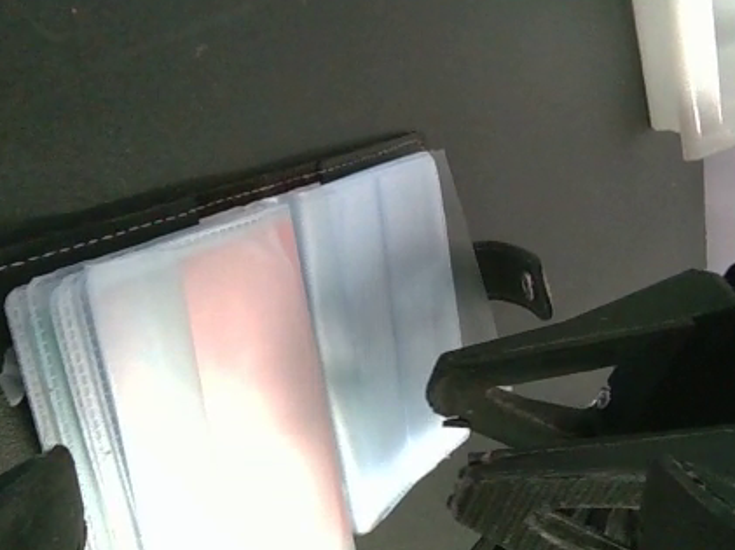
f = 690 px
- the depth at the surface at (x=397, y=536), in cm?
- 22.0cm.
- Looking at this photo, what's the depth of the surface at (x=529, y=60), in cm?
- 29.5cm.
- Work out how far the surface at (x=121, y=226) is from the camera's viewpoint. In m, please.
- 0.136m.
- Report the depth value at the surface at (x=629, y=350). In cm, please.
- 16.7cm.
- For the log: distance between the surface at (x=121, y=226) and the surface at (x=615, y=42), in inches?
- 13.3in.
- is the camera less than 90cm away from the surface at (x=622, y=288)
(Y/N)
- Y.
